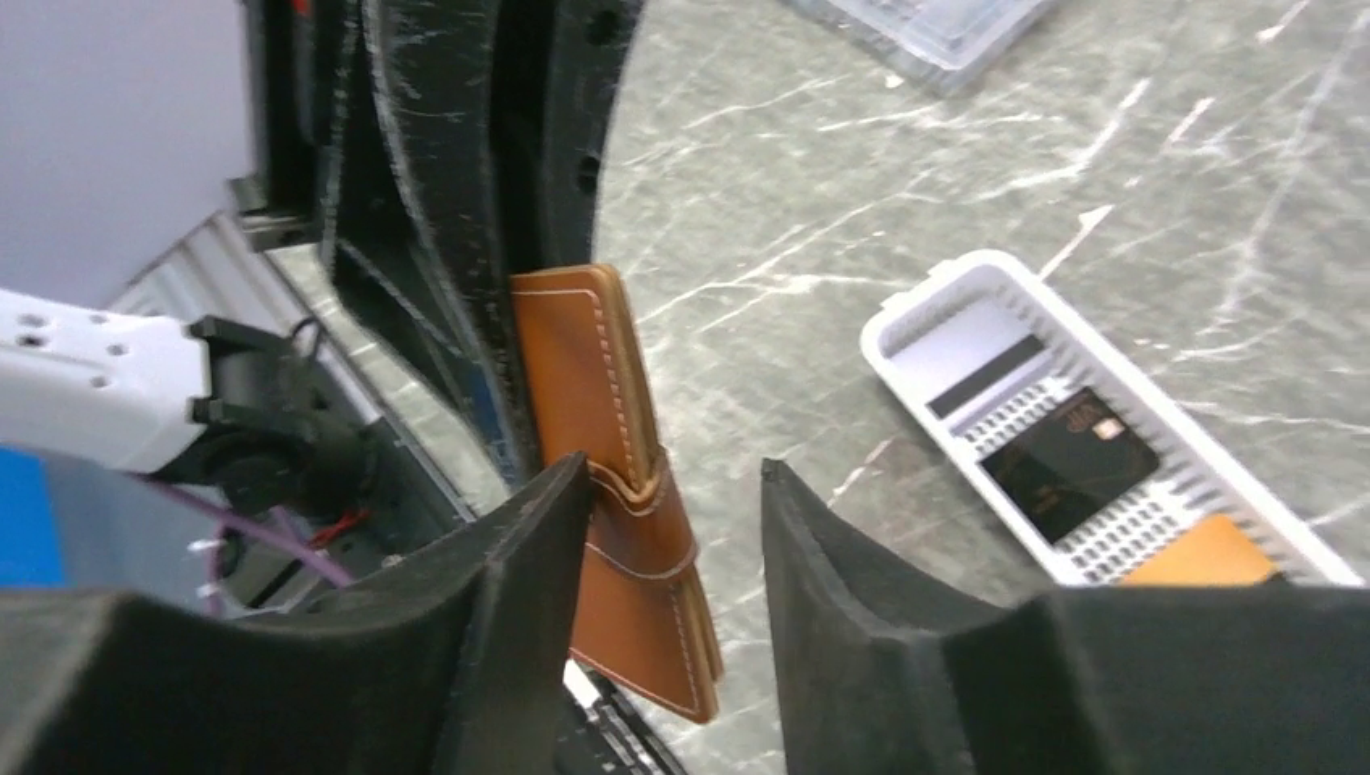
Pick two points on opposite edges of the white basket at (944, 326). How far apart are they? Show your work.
Physical size ≈ 11.1 cm
Edge pixels: (1026, 546), (1167, 395)
Size in the image = √((1167 - 1026)² + (546 - 395)²) = 207 px
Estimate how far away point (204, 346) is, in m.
0.353
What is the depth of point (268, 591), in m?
0.454
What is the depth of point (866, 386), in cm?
44.0
